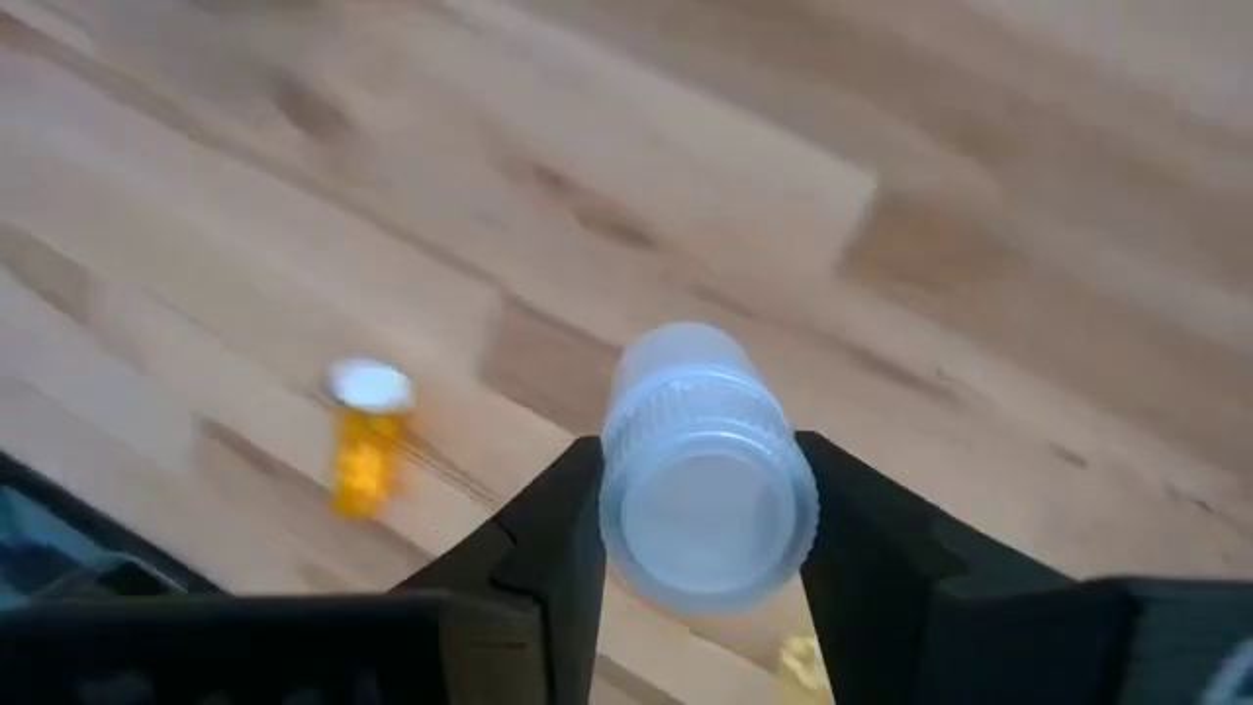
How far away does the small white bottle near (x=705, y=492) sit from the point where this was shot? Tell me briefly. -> It's roughly 86 millimeters from the lens.
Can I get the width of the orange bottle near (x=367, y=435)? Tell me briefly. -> Maybe 30 millimeters.
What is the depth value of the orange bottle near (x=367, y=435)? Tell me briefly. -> Its depth is about 268 millimeters.
